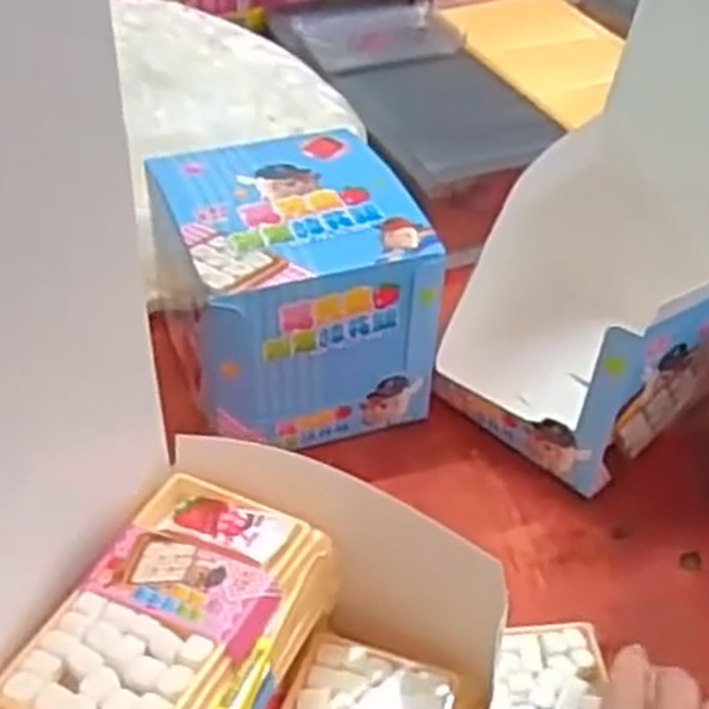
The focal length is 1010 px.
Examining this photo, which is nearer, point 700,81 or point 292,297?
point 292,297

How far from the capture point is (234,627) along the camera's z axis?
15.11 inches

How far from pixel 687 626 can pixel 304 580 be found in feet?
0.796

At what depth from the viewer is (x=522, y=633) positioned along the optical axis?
0.537 metres

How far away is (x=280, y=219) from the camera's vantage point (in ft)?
1.989

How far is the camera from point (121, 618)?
1.266ft

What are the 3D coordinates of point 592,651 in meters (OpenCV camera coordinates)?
(0.124, 0.155, 0.532)

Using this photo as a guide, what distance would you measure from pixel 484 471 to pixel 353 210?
18.2cm

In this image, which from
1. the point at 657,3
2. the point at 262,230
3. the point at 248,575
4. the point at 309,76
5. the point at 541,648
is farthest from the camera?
the point at 309,76

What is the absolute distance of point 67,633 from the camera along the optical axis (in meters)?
0.382

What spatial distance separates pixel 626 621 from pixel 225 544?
25.1 cm

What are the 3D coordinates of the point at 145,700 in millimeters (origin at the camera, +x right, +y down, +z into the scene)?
(-75, 125, 360)

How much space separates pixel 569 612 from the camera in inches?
22.23

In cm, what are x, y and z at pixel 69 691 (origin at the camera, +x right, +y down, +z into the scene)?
(-10.4, 12.3, 36.3)

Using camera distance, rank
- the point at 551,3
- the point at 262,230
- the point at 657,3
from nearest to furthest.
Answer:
the point at 262,230 → the point at 657,3 → the point at 551,3

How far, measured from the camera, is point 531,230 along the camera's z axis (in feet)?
2.360

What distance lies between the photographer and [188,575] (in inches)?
15.82

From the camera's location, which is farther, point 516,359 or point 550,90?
point 550,90

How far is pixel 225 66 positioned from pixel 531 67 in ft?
0.908

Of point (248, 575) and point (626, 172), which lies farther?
point (626, 172)

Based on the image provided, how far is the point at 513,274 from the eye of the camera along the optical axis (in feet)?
2.371

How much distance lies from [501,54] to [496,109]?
48mm

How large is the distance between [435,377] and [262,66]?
32.0 centimetres
